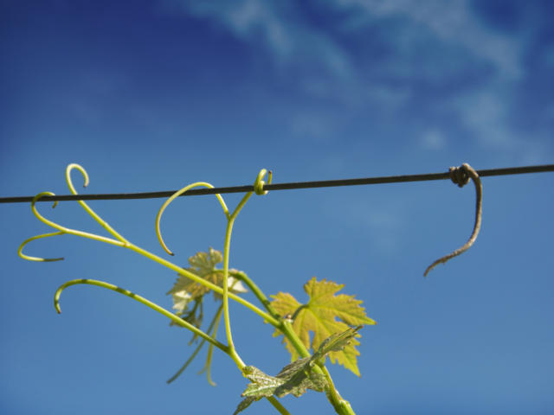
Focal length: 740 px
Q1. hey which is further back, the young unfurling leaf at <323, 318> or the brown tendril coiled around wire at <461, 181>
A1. My answer is the young unfurling leaf.

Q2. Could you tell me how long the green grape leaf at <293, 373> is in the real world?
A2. About 63 mm, I think.

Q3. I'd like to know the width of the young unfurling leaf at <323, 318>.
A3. That'd be about 49 mm.

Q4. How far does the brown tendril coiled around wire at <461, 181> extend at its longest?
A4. I'd put the brown tendril coiled around wire at <461, 181> at 47 mm.

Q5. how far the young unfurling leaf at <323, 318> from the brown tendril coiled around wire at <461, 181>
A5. Around 140 mm, point to point.

